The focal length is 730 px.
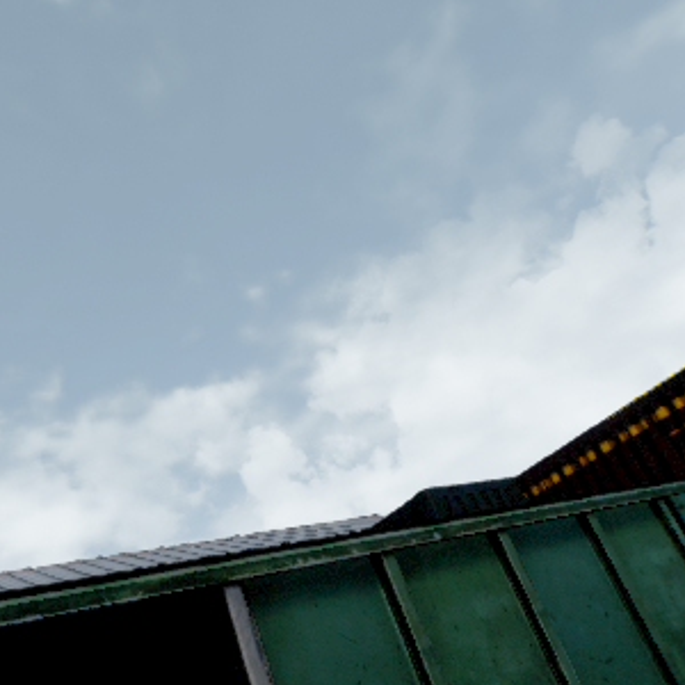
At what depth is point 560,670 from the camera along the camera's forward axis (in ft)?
12.0

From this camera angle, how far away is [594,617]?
4.08m

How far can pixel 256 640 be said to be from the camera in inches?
110

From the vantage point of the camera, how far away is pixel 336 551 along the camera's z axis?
3255mm

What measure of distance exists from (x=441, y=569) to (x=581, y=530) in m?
1.27

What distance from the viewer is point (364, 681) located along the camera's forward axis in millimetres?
3020

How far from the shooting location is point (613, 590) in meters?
4.32

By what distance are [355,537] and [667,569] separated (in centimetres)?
248

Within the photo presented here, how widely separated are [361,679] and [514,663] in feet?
3.09

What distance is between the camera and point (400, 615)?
330cm

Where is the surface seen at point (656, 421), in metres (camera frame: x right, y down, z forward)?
(5.26, 1.41, 12.62)

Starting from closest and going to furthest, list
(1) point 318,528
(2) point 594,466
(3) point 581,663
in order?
(3) point 581,663 < (2) point 594,466 < (1) point 318,528

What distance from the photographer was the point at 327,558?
126 inches

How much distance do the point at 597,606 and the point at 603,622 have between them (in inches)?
3.6

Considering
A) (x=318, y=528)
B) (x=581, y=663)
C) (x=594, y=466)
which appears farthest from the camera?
(x=318, y=528)

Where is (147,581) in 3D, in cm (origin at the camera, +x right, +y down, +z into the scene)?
(-74, 91, 267)

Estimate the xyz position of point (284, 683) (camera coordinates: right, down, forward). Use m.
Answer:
(-0.24, 1.37, 2.81)

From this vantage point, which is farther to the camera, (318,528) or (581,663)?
(318,528)

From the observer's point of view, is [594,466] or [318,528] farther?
[318,528]

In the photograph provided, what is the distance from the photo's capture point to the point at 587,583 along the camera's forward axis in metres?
4.23

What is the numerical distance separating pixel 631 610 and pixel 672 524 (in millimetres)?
976

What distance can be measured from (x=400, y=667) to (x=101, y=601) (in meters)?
1.39
